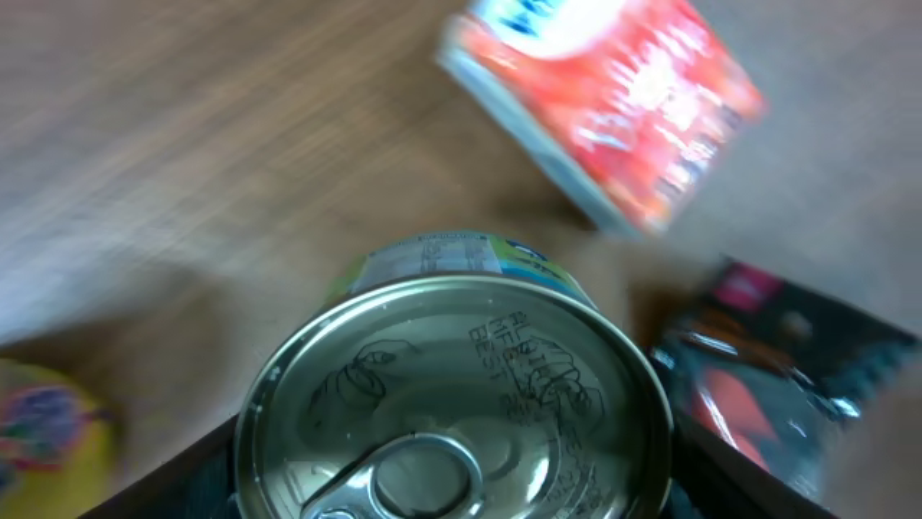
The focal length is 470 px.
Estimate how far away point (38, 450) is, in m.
0.101
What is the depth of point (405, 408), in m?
0.074
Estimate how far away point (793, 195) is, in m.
0.159
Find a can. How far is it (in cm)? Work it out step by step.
Pixel: (454, 389)
Opposite edges: (258, 375), (656, 375)
Size in pixels = 656 − 258 = 398 px
True size ≈ 6.2 cm
Depth = focal length × true size ÷ size in pixels = 470 × 6.2 ÷ 398 = 7.3 cm
